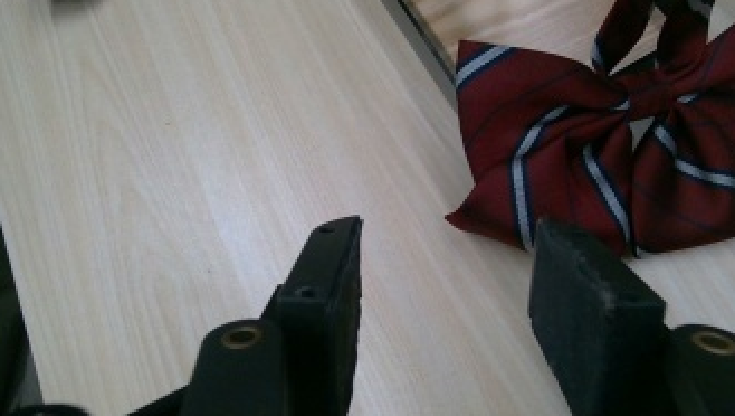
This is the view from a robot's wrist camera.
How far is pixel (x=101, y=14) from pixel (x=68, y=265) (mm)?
142mm
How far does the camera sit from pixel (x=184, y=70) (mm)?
261mm
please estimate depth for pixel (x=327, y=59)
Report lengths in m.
0.24m
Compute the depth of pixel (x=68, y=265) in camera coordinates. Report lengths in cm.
25cm
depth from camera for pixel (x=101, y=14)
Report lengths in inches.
11in
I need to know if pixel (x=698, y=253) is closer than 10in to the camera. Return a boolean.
true
